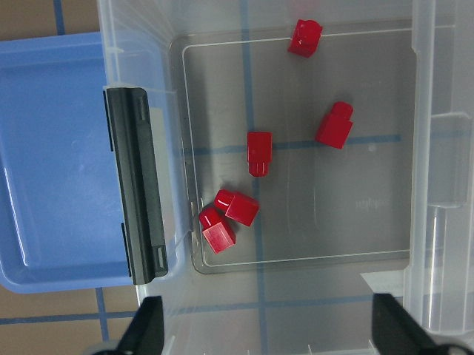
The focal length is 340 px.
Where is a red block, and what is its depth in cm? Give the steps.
Location: (241, 207)
Edges: (216, 196), (255, 215)
Apparent size = √((255 - 216)² + (215 - 196)²) = 43 px
Real size ≈ 5.5 cm
Distance = focal length × real size / apparent size = 340 × 5.5 / 43 = 43.5 cm
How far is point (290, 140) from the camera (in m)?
0.46
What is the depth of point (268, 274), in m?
0.49
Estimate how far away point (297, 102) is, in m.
0.45
